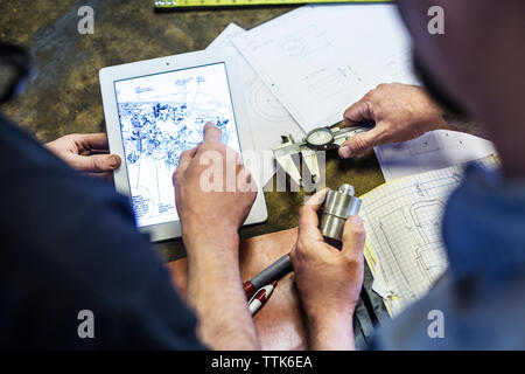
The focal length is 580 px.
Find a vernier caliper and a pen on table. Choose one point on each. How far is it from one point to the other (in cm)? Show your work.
Vernier caliper: pixel (312, 149), depth ≈ 74.7 cm
Pen on table: pixel (268, 276), depth ≈ 69.4 cm
Offset across the image ≈ 16.6 cm
Depth offset = 74.7 − 69.4 = 5.3 cm
Total distance = √(offset across the image² + depth offset²) = √(16.6² + 5.3²) = 17.4 cm
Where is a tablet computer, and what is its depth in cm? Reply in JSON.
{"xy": [172, 127], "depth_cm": 73.8}
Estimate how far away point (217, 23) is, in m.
0.85
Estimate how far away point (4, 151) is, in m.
0.46
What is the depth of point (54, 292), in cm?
44.6
